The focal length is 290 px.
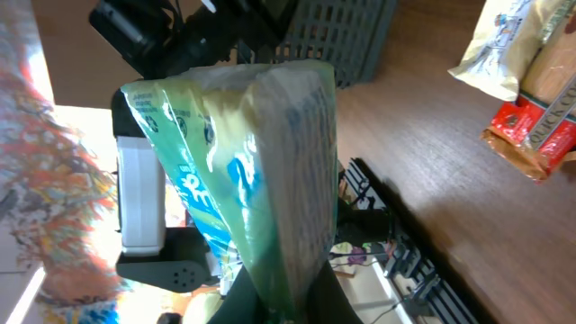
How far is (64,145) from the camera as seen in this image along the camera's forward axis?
2.57 meters

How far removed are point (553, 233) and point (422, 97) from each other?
0.28 m

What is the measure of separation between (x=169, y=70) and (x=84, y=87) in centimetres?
61.6

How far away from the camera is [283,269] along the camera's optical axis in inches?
2.50

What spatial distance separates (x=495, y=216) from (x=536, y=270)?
7.2 centimetres

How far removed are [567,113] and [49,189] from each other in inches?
139.08

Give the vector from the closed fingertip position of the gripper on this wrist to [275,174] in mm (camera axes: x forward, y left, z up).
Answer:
(-40, 2, 32)

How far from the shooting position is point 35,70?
7.292 ft

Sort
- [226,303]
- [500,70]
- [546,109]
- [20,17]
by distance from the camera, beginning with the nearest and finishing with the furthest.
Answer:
[226,303] < [546,109] < [500,70] < [20,17]

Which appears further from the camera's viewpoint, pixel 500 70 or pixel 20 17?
pixel 20 17

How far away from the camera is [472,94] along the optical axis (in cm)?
41.5

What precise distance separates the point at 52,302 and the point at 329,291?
4599 millimetres

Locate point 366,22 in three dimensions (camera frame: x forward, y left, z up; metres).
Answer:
(0.583, -0.163, 0.277)

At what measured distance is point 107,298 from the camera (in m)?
3.58

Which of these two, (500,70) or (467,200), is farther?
(467,200)

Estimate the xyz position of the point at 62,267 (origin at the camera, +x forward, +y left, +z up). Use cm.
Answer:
(319.8, 246.6, -118.2)

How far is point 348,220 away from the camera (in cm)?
49.8

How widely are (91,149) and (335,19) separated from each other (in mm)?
2824

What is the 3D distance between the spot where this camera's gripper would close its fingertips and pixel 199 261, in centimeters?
38.1

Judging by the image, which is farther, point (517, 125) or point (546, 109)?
point (517, 125)

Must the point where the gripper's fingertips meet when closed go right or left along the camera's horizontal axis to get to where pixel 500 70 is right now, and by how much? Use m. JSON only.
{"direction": "right", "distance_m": 0.237}

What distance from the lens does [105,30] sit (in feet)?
1.06

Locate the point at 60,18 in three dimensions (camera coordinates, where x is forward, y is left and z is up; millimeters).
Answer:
(713, 554, 351)

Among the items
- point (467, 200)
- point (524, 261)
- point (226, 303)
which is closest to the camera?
point (226, 303)

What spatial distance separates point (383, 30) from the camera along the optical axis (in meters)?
0.60

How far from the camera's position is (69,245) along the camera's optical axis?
309.0cm

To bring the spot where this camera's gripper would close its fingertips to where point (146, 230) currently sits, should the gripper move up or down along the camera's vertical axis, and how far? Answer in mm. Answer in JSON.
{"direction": "down", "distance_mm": 65}
